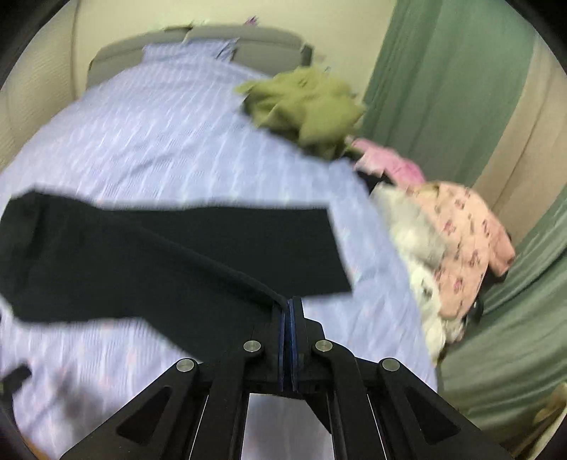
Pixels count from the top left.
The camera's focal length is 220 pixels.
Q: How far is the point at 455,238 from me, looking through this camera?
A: ~53.6 cm
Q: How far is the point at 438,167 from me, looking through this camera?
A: ~97.3 cm
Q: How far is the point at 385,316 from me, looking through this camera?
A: ~34.1 cm
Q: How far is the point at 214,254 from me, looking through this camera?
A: ~33.4 cm
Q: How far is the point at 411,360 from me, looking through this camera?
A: ~30.5 cm
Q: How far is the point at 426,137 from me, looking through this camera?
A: ~100.9 cm
